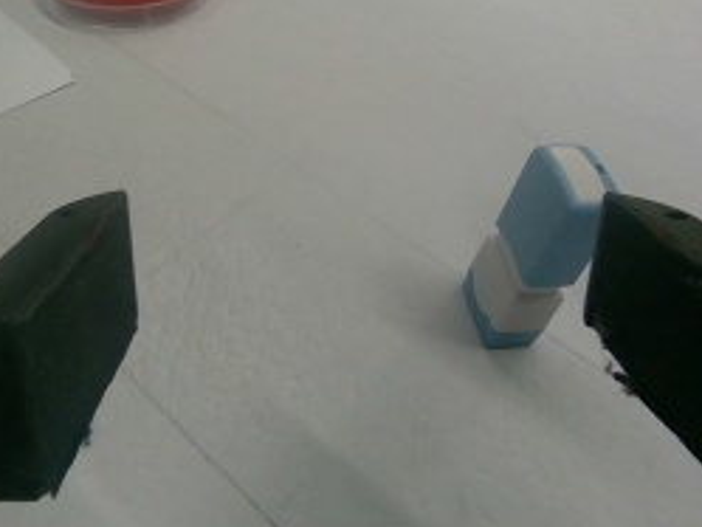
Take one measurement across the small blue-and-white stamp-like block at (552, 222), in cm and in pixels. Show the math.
True size ≈ 3.6 cm
Edge pixels: (523, 281), (588, 150)
Apparent size = √((588 − 523)² + (281 − 150)²) = 146 px
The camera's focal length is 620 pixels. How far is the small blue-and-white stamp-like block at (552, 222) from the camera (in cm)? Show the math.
Distance = focal length × true size ÷ apparent size = 620 × 3.6 ÷ 146 = 15.3 cm
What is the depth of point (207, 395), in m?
0.16
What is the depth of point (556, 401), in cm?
16.8
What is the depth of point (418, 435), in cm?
15.8
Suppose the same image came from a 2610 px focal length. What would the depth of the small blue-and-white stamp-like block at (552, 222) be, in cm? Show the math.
Distance = focal length × true size ÷ apparent size = 2610 × 3.6 ÷ 146 = 64.4 cm
